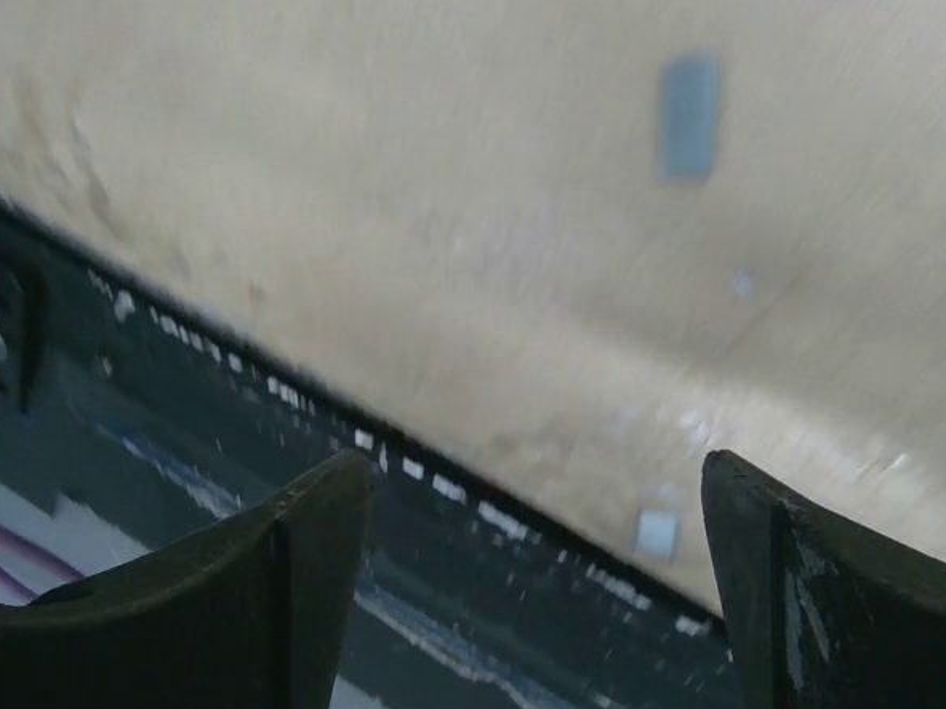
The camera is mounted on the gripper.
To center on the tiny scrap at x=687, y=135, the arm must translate right.
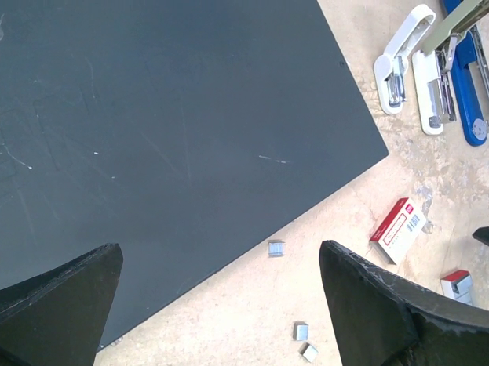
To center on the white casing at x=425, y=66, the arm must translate right.
